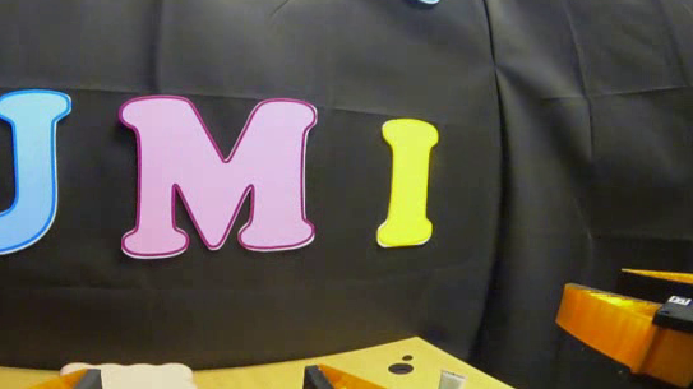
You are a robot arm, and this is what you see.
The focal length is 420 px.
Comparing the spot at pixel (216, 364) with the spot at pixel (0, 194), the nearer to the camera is the spot at pixel (0, 194).
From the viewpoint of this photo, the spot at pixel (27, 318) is 0.544 meters away.
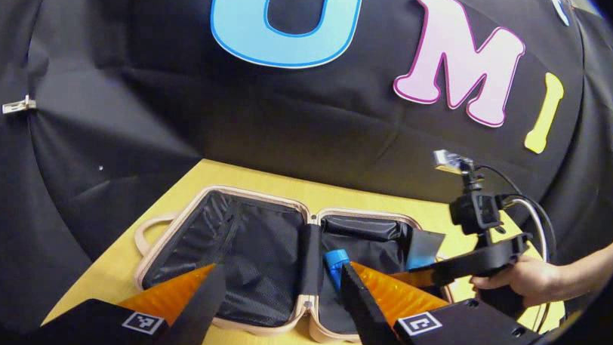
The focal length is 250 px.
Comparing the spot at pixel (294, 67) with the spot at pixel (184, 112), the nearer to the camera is the spot at pixel (294, 67).
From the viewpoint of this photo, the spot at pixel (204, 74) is 0.446 meters away.
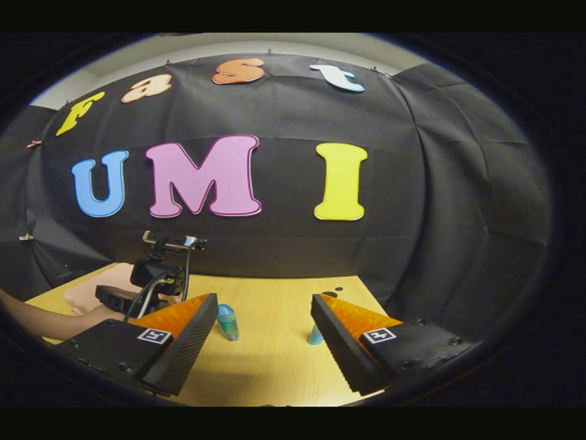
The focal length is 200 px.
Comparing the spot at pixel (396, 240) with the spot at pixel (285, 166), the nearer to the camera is the spot at pixel (285, 166).
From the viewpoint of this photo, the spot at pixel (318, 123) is 0.555 meters away.
